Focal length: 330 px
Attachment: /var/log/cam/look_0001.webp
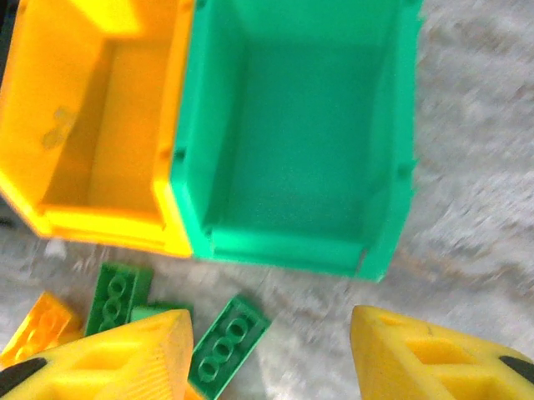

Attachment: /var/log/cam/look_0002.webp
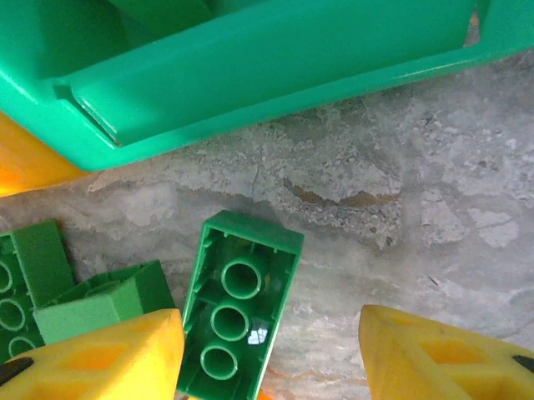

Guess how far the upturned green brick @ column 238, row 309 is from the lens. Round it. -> The depth is 10 centimeters.
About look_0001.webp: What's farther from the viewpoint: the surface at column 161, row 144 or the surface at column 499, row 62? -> The surface at column 499, row 62 is further.
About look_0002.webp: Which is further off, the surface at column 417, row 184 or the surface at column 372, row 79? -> The surface at column 417, row 184 is further away.
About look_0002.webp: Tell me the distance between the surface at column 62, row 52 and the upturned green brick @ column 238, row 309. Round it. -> Roughly 9 centimeters in a straight line.
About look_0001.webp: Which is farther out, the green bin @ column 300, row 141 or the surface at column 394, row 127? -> The green bin @ column 300, row 141 is further.
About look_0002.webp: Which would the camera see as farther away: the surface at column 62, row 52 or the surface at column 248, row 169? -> The more distant is the surface at column 248, row 169.
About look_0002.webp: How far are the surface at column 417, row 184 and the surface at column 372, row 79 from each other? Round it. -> roughly 5 centimeters
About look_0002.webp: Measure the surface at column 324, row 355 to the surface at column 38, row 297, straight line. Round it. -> Around 11 centimeters.
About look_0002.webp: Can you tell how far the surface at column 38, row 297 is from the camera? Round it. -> 12 centimeters.
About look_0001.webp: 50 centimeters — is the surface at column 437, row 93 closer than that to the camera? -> yes
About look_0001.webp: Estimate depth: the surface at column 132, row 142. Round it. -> The depth is 27 centimeters.
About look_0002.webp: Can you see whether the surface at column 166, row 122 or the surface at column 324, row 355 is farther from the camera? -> The surface at column 324, row 355 sits farther back.
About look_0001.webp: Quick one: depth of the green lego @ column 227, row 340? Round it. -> Roughly 21 centimeters from the viewpoint.
